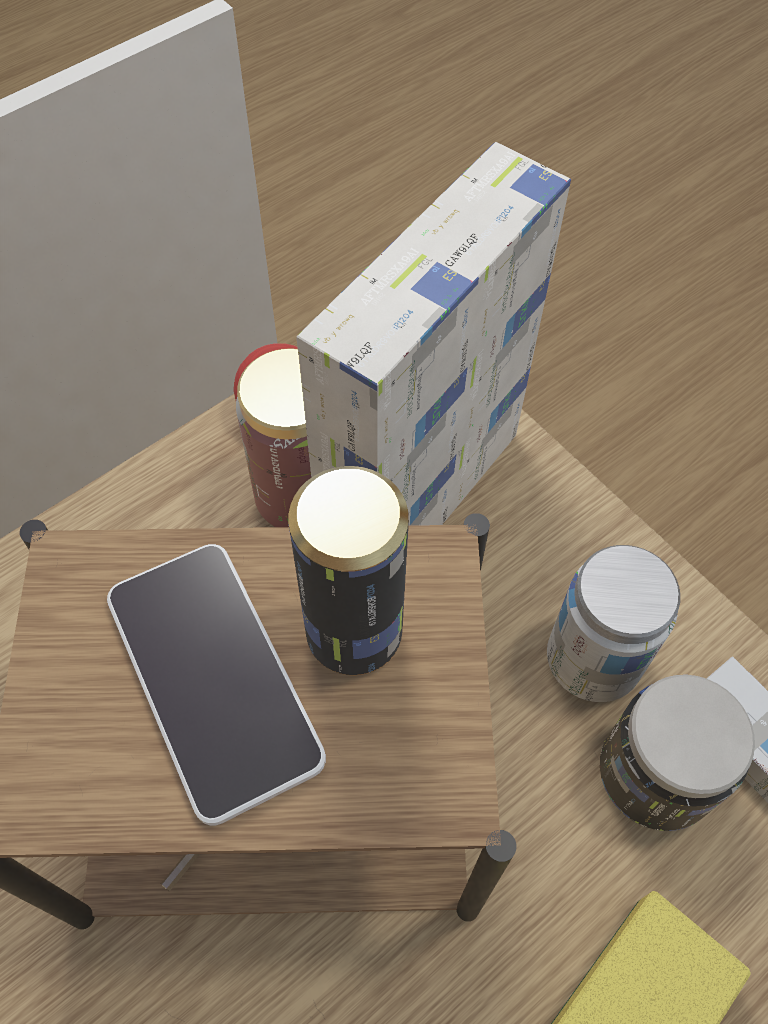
1. In this picture, how far from the camera is the can near column 350, row 566? Don't use digits.
Forty-three centimetres.
2. How much distance separates the camera from the phone near column 215, row 684? Don't use digits.
Fifty-three centimetres.
3. Compute the depth of the jar near column 613, row 622 in camera coordinates. Don't use digits.
Sixty-five centimetres.
4. What distance is point column 205, row 919 from the camera at? Don't use digits.
Sixty-seven centimetres.
5. what is distance of point column 281, row 517 to the camera
Don't use digits.
Eighty centimetres.
6. How far off is point column 272, row 849 from whoever took this picture? Don't use digits.
Forty-nine centimetres.
7. Work out how far point column 218, row 750 is from the camera's viewpoint. Don't use digits.
Fifty-one centimetres.
